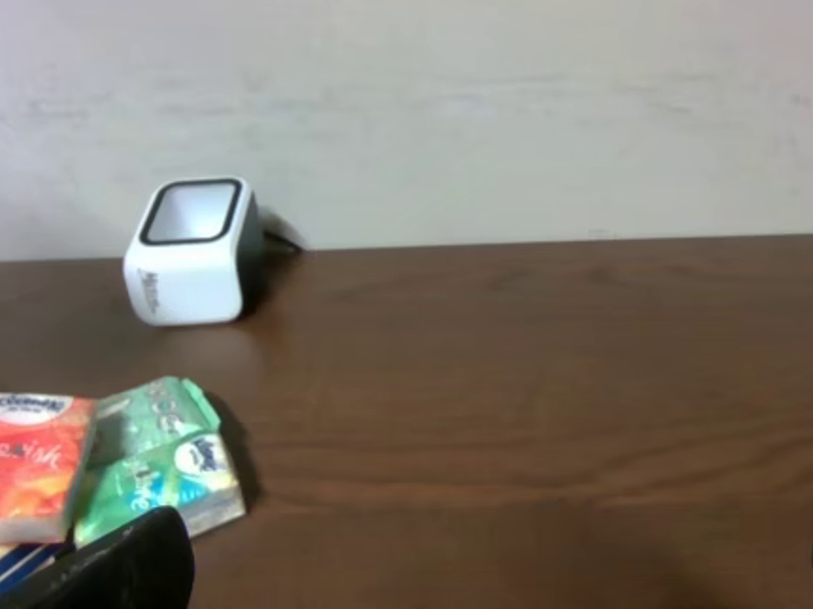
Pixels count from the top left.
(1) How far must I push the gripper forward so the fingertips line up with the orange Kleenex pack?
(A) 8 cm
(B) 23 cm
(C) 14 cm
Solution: C
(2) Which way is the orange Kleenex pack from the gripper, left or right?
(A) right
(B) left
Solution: B
